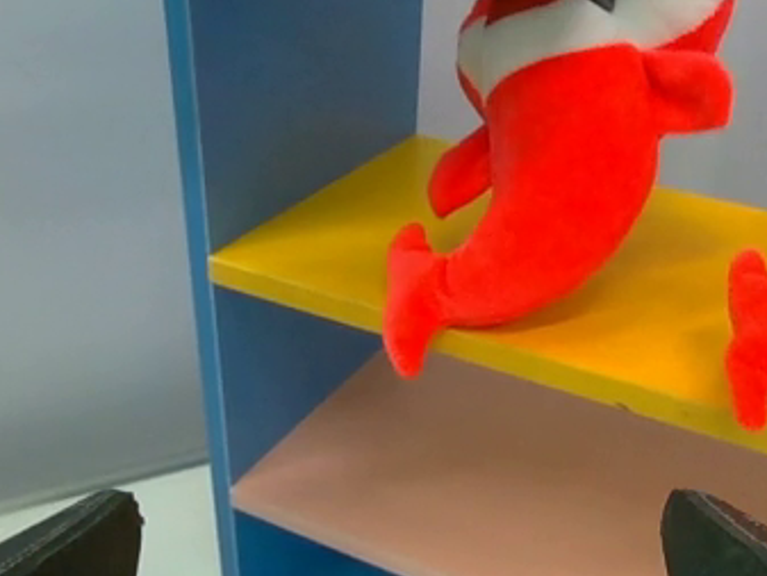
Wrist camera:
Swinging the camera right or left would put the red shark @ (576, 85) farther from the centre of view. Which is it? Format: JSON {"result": "left"}
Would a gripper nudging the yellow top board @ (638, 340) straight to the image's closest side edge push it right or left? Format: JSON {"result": "right"}
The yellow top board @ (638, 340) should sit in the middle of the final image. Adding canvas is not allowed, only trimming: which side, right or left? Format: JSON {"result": "left"}
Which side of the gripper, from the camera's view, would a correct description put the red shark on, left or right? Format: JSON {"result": "right"}
